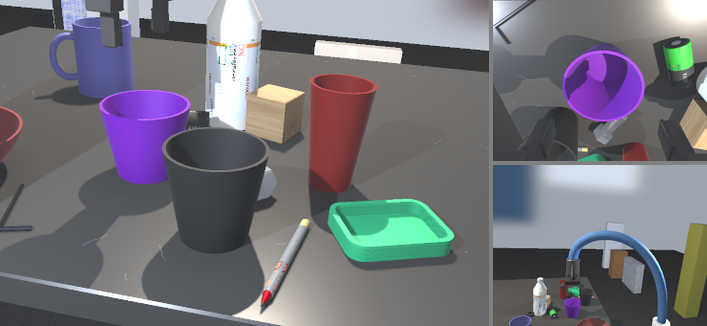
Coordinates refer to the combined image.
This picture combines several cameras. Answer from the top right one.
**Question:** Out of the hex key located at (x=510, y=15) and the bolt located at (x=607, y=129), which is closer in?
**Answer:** the hex key

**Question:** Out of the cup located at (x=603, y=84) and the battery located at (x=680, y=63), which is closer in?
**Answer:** the battery

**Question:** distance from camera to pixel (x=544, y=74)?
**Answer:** 26.5 cm

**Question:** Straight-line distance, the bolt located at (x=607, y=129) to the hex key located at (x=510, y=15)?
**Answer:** 22.4 cm

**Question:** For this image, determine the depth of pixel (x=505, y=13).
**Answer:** 22.4 cm

